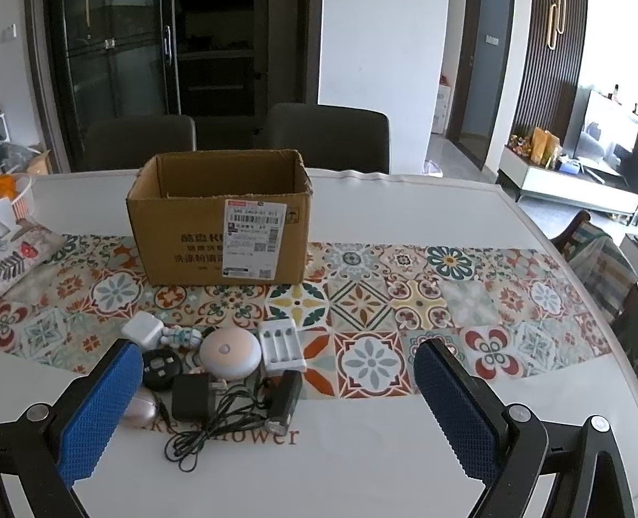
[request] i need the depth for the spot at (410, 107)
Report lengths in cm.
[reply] roughly 152.3 centimetres
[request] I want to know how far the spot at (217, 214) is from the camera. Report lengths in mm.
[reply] roughly 392 millimetres
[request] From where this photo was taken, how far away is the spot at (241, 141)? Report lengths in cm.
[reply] roughly 276.4 centimetres
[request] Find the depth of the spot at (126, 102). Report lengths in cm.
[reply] roughly 145.7 centimetres
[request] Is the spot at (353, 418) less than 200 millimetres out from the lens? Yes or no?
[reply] no
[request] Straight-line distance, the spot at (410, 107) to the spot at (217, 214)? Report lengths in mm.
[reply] roughly 1457 millimetres
